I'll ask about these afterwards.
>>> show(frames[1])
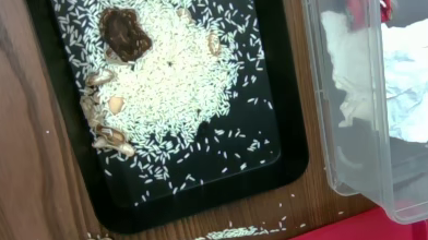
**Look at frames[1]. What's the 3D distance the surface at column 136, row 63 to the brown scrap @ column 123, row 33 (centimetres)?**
~2.7 centimeters

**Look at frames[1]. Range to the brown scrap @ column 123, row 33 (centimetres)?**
~30.7 centimeters

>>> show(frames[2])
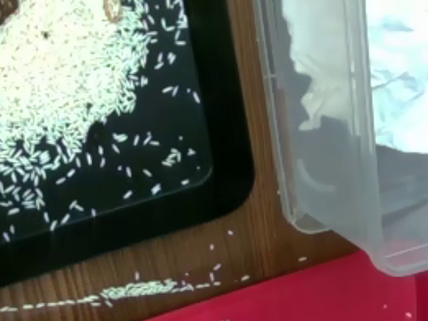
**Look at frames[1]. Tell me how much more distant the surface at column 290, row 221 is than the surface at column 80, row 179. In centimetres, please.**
~4.9 centimeters

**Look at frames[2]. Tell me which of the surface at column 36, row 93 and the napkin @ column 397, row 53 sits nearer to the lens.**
the surface at column 36, row 93

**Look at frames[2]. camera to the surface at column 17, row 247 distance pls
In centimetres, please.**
~31.5 centimeters

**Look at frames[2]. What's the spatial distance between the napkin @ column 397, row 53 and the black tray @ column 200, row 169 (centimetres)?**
~16.2 centimeters

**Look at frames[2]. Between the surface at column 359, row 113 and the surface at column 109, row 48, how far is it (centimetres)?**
~14.9 centimeters

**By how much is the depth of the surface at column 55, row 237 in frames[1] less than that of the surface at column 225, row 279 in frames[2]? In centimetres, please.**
6.6 centimeters

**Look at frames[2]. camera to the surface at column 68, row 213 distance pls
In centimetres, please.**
~32.5 centimeters

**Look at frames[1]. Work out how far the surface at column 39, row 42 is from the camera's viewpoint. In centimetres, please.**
~29.3 centimeters

